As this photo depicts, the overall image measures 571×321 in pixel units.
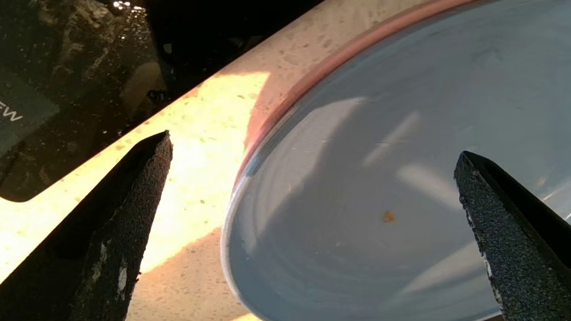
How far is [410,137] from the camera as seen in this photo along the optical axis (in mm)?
165

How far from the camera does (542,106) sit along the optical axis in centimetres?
16.2

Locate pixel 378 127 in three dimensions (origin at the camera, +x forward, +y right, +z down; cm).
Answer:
(15.9, 3.8, -1.4)

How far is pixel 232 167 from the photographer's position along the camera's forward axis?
17.5 centimetres

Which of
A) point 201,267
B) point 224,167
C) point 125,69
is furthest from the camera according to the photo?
point 201,267

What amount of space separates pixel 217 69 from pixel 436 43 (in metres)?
0.08

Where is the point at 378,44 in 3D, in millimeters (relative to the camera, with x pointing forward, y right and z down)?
(128, 31, -38)

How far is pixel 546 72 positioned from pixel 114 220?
6.37 inches

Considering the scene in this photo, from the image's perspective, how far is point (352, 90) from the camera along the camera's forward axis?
5.64 inches

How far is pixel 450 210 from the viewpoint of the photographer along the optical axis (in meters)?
0.20

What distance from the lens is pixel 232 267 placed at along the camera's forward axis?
0.575ft

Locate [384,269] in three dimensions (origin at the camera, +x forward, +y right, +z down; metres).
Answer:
(0.224, 0.058, 0.064)

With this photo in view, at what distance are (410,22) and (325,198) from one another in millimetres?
86

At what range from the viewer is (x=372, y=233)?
0.20 metres

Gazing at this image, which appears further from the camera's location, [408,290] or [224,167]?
[408,290]

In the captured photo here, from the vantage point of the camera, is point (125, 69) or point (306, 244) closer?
point (125, 69)

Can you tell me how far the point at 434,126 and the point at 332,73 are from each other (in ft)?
0.18

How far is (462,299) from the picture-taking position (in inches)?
8.80

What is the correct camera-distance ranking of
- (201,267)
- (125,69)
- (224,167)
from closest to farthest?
(125,69) → (224,167) → (201,267)

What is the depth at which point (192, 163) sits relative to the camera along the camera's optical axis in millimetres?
169

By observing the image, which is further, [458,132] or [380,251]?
[380,251]

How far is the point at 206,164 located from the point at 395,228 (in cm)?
10.5

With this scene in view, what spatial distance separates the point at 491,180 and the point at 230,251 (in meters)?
0.11
